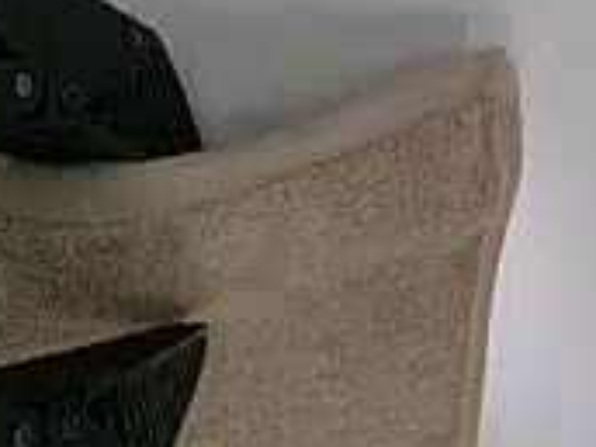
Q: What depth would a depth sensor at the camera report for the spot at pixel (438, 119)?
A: About 23.3 centimeters.
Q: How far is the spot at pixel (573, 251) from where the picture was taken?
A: 29.2 centimeters, roughly.
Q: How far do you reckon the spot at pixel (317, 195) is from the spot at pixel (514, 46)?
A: It's about 8.2 centimeters.
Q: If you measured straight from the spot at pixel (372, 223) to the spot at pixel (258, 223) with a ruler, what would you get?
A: Roughly 3.8 centimeters.
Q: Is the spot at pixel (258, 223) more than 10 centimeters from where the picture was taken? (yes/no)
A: yes
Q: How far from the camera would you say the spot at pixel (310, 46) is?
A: 21.8 centimeters.
